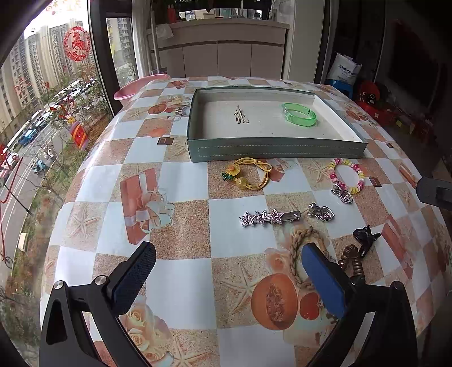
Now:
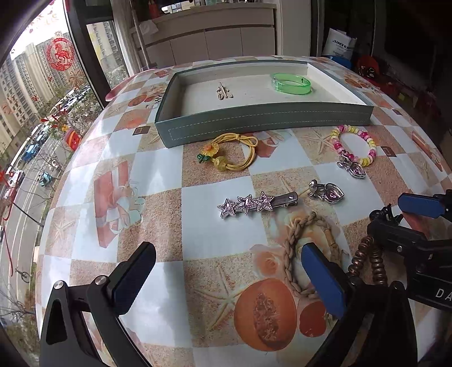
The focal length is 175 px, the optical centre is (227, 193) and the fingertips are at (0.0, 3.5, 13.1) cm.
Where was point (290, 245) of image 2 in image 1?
[294, 249]
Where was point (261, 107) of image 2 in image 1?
[274, 139]
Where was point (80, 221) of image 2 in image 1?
[106, 218]
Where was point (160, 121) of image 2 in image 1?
[191, 139]
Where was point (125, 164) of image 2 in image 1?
[152, 171]
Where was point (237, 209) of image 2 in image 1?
[255, 220]
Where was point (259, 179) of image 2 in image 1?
[271, 198]
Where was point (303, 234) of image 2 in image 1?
[303, 242]
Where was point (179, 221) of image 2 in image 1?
[207, 226]
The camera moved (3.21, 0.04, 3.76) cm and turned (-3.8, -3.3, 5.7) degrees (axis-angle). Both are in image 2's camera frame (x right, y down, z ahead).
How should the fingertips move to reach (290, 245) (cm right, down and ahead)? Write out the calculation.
Same point in image 1: (294, 249)
Lens distortion: too large to triangulate
Depth by eye: about 11.3 cm
Right of the camera: about 4.4 cm
Down from the camera: about 3.7 cm
From the fingertips = (right, down, depth) - fingertips = (4.4, 3.7, 11.3) - (0.0, 3.5, 13.1) = (4.4, 0.2, -1.8) cm
Would the fingertips close on that exact spot? maybe
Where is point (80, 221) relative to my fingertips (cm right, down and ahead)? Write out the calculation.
Same point in image 1: (106, 218)
Lens distortion: too large to triangulate
Depth by eye: about 13.8 cm
Right of the camera: about -16.1 cm
Down from the camera: about 3.1 cm
From the fingertips = (right, down, depth) - fingertips = (-16.1, 3.1, 13.8) - (0.0, 3.5, 13.1) = (-16.1, -0.4, 0.7) cm
Would the fingertips close on that exact spot? no
